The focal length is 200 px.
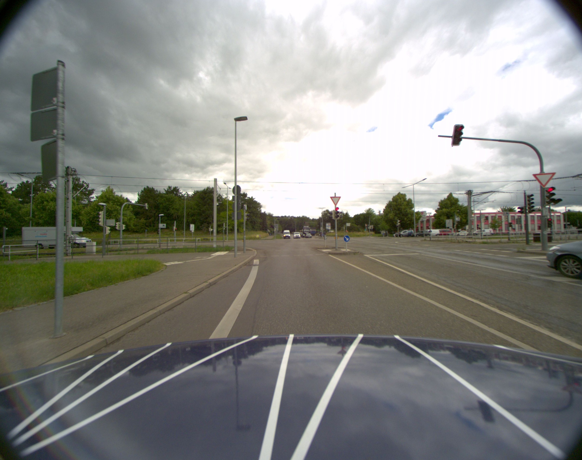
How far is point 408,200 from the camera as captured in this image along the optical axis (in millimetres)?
59156

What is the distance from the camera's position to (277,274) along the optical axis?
25.3 feet

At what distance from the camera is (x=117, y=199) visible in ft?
123

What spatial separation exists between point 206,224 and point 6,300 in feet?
206

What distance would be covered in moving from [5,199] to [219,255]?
46.7m

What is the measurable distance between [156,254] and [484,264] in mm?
20379

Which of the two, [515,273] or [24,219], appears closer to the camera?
[515,273]

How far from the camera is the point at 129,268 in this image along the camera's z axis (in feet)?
26.1

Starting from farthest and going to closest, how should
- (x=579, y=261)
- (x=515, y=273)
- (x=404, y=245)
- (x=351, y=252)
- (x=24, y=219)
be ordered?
(x=24, y=219)
(x=404, y=245)
(x=351, y=252)
(x=515, y=273)
(x=579, y=261)

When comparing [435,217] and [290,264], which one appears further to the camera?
[435,217]

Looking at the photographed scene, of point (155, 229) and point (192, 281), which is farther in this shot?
point (155, 229)

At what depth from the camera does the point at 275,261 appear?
11.5 m

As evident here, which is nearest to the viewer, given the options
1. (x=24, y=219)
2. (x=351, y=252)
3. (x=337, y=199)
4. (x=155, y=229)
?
(x=351, y=252)

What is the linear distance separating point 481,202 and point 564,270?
3520cm

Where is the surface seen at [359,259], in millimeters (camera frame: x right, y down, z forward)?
(3623, 1458, 11032)

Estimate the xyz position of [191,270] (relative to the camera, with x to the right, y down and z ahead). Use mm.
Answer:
(-4407, 1664, 8931)

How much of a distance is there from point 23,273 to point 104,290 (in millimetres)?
4731

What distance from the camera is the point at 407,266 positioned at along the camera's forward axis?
869 cm

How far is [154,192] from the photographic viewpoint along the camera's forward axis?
61.7 m

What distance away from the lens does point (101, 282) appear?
243 inches

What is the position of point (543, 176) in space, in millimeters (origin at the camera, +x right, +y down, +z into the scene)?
(12526, -2786, 10175)

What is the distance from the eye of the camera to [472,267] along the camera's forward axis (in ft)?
25.5

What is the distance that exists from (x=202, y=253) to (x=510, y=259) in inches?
725
